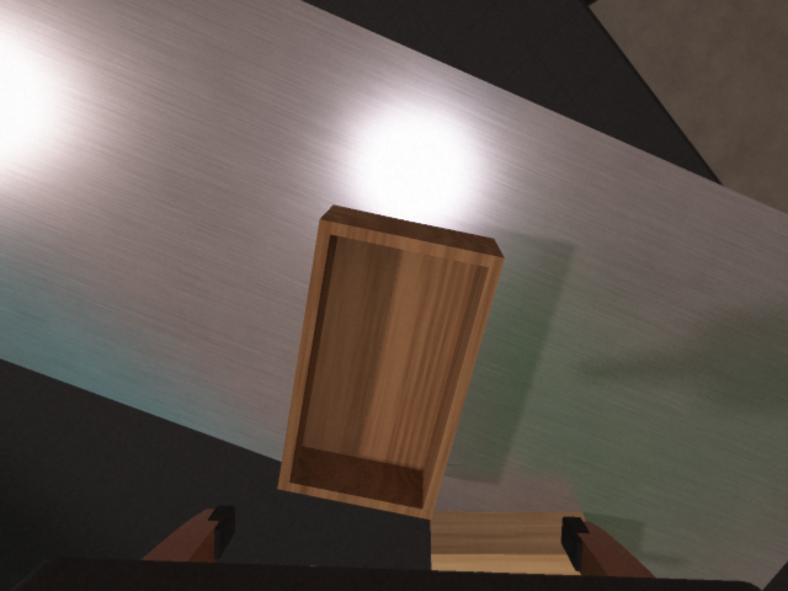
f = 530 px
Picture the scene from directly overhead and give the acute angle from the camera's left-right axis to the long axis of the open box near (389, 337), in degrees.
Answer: approx. 79 degrees
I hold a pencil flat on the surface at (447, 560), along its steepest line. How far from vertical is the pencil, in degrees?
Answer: approx. 88 degrees
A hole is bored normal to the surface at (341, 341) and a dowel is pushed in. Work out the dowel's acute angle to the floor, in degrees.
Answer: approx. 90 degrees
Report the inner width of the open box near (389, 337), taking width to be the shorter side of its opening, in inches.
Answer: approx. 3 in
